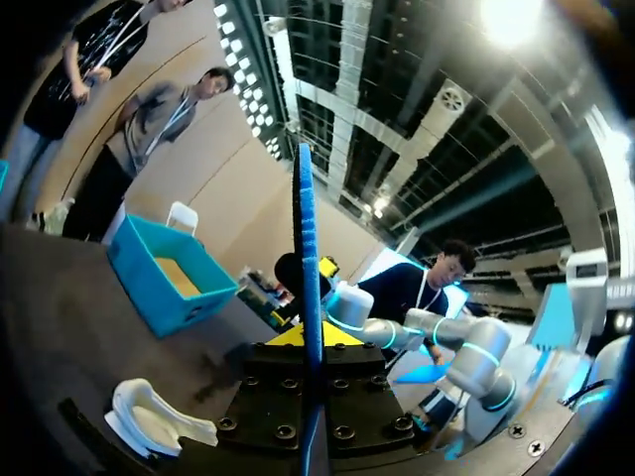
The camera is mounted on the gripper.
dist the surface at x=454, y=361 to the surface at x=312, y=135 (meters) = 6.27
line length the surface at x=474, y=176 to the surface at x=451, y=370 (meters) = 4.14
the surface at x=474, y=176 depth (meters) = 3.02
more remote of the surface at x=386, y=135 and the surface at x=312, y=135 = surface at x=312, y=135
the surface at x=451, y=370 depth value (meters) = 0.34
closest between the surface at x=153, y=157 and the surface at x=264, y=242 = surface at x=153, y=157
depth to the surface at x=454, y=361 (meters) = 0.36
